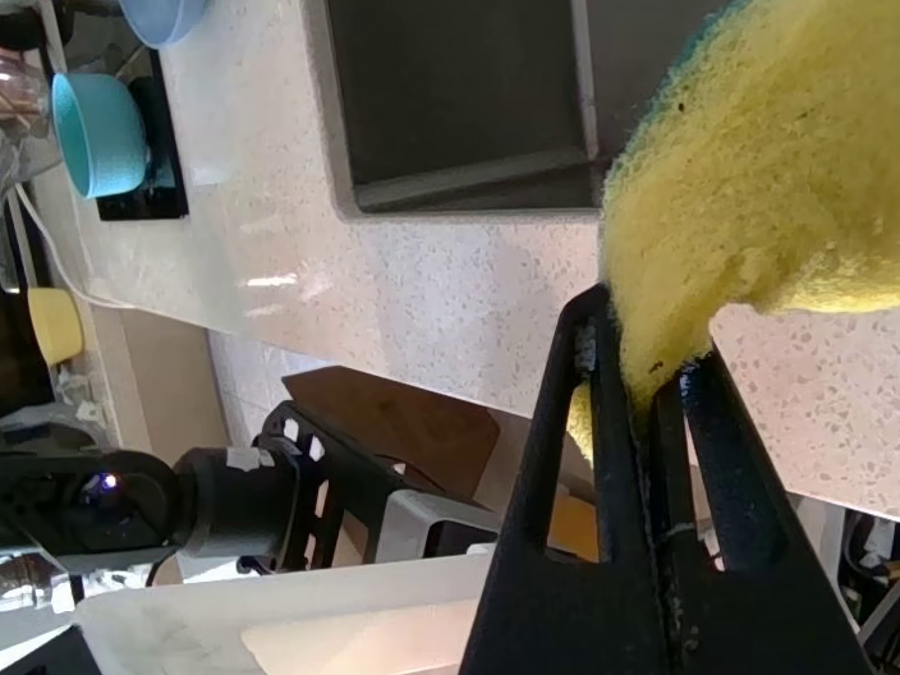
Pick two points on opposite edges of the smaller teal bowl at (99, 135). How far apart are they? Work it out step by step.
True span ≈ 11.6 cm
Edge pixels: (88, 74), (111, 195)
Span in the image = √((111 − 88)² + (195 − 74)²) = 123 px
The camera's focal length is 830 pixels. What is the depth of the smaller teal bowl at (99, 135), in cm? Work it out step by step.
Depth = focal length × true span ÷ span in the image = 830 × 11.6 ÷ 123 = 78.3 cm
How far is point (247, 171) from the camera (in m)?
0.621
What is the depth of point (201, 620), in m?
0.357
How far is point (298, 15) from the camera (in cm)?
50.1
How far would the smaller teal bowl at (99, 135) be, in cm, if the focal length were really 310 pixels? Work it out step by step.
Depth = focal length × true span ÷ span in the image = 310 × 11.6 ÷ 123 = 29.2 cm
